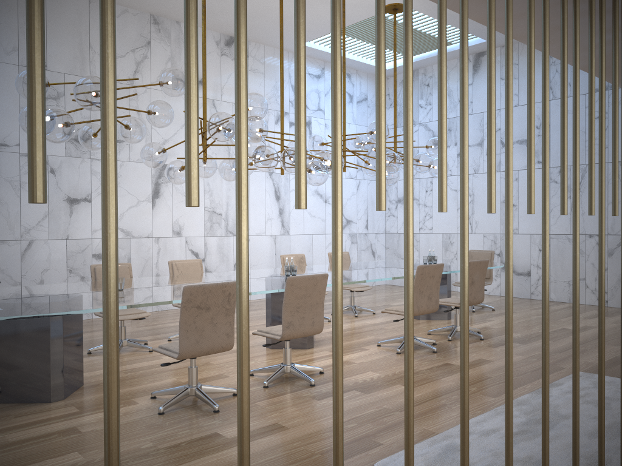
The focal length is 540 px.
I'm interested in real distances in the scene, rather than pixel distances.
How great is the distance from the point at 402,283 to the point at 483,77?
4.86m

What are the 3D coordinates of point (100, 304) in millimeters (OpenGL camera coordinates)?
(-1630, -553, -4171)

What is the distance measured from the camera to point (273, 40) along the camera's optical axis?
33.9ft

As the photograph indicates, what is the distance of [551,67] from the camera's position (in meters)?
10.0

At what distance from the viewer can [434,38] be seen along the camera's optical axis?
10557 mm

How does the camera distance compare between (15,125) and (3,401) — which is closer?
(3,401)

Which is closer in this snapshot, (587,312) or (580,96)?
(587,312)

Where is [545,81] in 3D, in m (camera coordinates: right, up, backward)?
(0.76, 0.50, -1.75)

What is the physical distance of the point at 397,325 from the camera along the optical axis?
303 inches

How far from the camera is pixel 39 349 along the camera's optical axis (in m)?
4.39

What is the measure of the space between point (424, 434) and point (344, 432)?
54 cm

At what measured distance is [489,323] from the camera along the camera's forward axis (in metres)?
7.86

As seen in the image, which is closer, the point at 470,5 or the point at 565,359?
the point at 470,5

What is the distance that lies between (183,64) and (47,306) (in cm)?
638

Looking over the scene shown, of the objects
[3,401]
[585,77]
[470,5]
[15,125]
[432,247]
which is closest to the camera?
[470,5]

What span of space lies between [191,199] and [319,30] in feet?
31.6

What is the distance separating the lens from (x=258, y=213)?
34.5 feet

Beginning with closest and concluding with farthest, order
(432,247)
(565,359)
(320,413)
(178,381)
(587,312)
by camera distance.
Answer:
(320,413) < (178,381) < (565,359) < (587,312) < (432,247)

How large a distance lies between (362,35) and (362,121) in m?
2.45

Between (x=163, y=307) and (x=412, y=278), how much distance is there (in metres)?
8.47

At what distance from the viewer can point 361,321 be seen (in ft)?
26.3

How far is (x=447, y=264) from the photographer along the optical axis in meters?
8.24

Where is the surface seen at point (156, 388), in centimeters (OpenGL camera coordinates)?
(-137, -138, -478)
